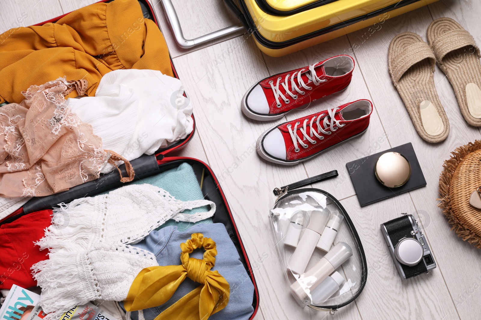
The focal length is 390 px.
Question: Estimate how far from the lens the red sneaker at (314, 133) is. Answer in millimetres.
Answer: 804

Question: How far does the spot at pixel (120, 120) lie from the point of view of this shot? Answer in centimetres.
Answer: 69.4

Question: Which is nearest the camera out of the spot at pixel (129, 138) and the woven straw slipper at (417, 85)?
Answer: spot at pixel (129, 138)

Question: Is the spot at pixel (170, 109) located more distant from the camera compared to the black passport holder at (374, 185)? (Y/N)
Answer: N

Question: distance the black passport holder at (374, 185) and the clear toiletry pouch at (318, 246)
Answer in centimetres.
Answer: 17.8

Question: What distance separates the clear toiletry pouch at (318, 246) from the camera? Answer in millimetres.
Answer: 769

